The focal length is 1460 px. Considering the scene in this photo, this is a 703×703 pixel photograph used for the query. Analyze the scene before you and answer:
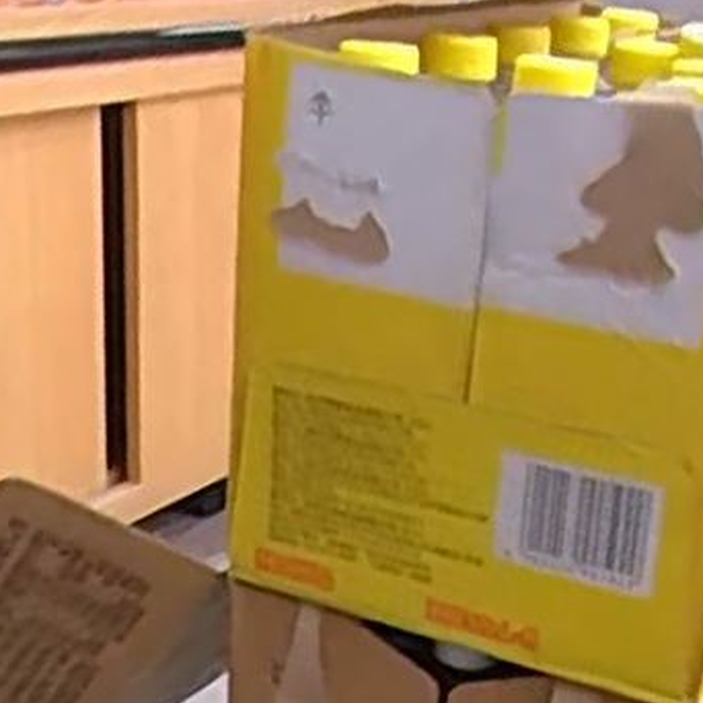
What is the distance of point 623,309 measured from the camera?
0.49 metres

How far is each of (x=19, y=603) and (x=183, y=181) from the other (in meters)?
0.74

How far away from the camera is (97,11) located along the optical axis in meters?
1.26

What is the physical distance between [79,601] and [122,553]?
0.04 meters

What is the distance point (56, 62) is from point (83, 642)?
2.130ft

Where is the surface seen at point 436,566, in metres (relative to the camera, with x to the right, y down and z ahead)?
(0.032, 0.082, 0.554)

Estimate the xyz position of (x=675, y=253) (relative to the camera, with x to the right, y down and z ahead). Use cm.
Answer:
(10.6, -3.2, 47.9)

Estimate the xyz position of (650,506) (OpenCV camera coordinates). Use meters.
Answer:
(0.105, 0.054, 0.508)

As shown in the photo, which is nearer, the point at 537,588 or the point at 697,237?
the point at 697,237

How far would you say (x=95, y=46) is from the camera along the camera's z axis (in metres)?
1.19

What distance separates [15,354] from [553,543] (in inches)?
31.41

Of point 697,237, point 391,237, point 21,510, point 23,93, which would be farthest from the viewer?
point 23,93

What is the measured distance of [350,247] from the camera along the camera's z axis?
0.54m

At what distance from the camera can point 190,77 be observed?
119.3 centimetres

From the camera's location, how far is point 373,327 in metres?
0.54

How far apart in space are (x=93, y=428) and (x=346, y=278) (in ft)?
2.75

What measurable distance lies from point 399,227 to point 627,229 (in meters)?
0.09

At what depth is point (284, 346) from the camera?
1.844ft

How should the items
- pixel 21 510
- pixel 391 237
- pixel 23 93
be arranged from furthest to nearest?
pixel 23 93, pixel 21 510, pixel 391 237

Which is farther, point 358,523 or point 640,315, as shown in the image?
point 358,523

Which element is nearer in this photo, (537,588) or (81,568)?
(537,588)

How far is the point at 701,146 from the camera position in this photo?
0.47 meters

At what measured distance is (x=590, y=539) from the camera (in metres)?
0.52
